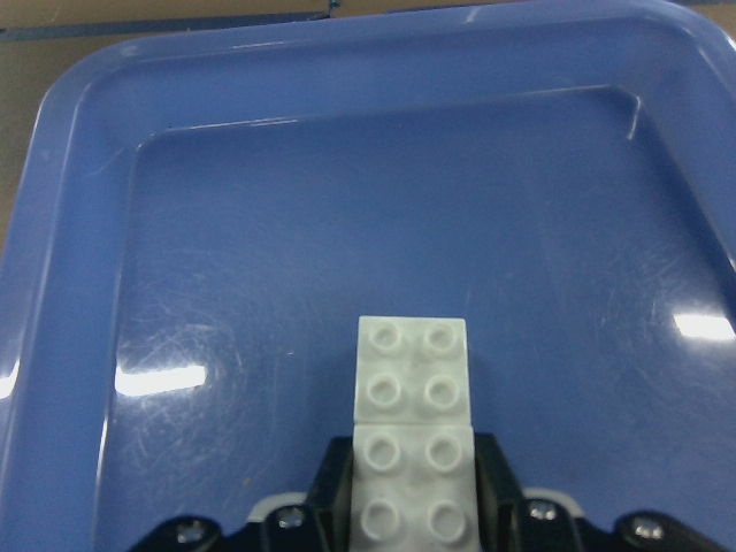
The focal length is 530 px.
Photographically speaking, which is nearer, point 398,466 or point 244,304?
point 398,466

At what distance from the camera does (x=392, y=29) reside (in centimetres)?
21.4

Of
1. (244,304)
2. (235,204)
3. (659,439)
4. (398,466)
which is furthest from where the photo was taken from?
(235,204)

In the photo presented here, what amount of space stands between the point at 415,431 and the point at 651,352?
89 millimetres

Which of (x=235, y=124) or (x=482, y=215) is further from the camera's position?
(x=235, y=124)

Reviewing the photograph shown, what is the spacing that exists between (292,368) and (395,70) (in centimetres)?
13.0

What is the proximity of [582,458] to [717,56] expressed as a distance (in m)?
0.16

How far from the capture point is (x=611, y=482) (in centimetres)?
15.5

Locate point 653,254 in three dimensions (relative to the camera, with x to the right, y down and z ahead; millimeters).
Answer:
(103, -8, 194)

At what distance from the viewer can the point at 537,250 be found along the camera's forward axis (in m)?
0.20

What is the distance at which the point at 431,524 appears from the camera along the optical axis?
0.416 ft

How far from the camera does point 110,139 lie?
0.21 m

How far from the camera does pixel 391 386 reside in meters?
0.15

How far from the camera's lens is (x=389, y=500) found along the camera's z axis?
5.17 inches

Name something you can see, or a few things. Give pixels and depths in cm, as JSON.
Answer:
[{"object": "tray", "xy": [230, 230], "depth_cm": 20.2}]

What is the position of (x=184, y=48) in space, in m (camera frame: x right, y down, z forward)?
(-0.073, -0.089, 0.210)

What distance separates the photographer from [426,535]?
12.7 centimetres

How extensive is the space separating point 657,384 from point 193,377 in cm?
14.8
